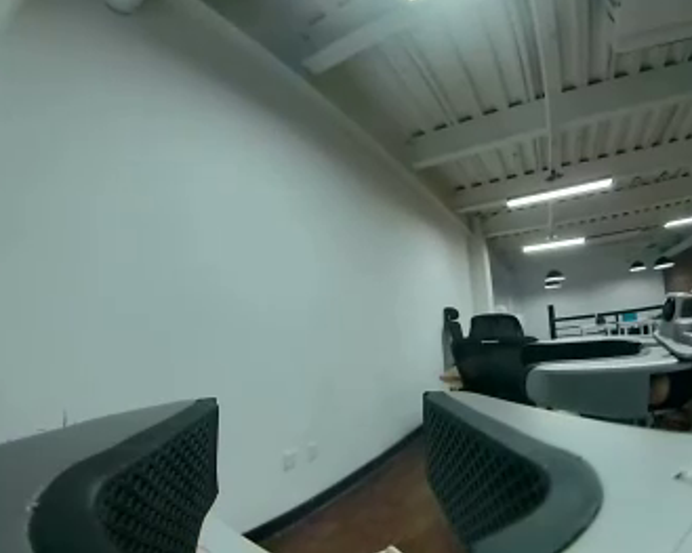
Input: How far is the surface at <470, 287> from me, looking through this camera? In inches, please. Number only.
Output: 171.5
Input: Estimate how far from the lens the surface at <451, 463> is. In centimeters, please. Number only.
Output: 10.3
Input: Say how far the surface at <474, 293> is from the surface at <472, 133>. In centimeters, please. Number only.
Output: 246.5
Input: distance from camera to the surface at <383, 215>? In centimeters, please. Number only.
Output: 248.3
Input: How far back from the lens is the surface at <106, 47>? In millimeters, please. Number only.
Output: 837
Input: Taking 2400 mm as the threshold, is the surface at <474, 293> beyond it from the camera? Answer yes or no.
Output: Yes.
